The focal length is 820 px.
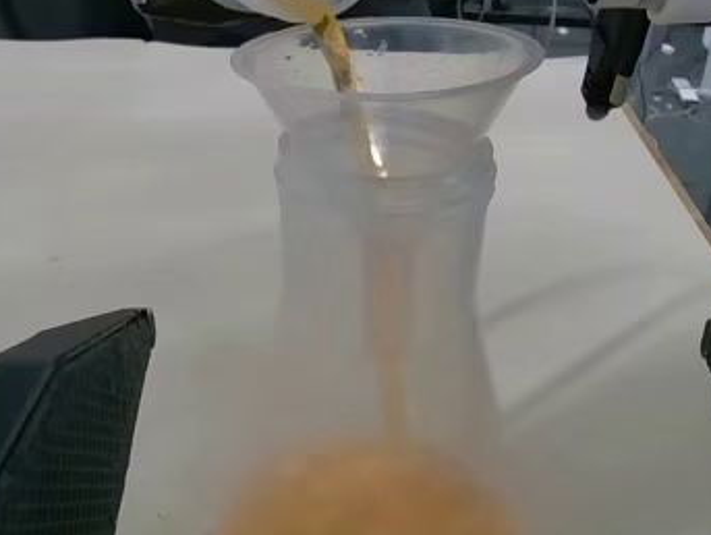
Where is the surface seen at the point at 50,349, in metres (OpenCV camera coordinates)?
(-0.029, 0.008, 0.079)

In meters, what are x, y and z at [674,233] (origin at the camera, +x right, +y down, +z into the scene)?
(0.159, -0.017, 0.404)

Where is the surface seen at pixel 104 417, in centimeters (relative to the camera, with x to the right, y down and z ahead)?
(-2.6, 1.5, 8.4)

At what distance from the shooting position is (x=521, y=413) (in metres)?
0.275

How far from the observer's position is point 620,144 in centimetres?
50.3

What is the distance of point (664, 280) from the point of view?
0.360m

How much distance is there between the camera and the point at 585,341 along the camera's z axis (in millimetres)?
316

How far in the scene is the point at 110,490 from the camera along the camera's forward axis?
0.085 meters

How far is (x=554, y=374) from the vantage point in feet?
0.970

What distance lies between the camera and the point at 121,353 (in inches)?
3.57

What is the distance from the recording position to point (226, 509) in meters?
0.230

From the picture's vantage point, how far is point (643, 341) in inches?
12.49
